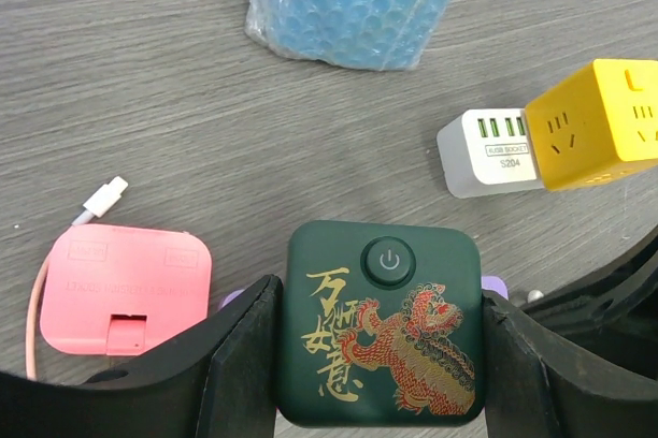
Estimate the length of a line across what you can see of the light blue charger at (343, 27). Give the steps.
True size ≈ 10.7 cm
Endpoints: (247, 27), (434, 27)
Size in pixels = 434 - 247 = 187 px
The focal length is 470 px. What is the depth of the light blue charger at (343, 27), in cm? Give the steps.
Distance = focal length × true size / size in pixels = 470 × 10.7 / 187 = 26.9 cm
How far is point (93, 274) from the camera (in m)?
0.201
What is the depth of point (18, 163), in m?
0.211
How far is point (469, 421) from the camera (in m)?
0.122
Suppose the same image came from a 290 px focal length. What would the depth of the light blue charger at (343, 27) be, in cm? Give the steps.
Distance = focal length × true size / size in pixels = 290 × 10.7 / 187 = 16.6 cm
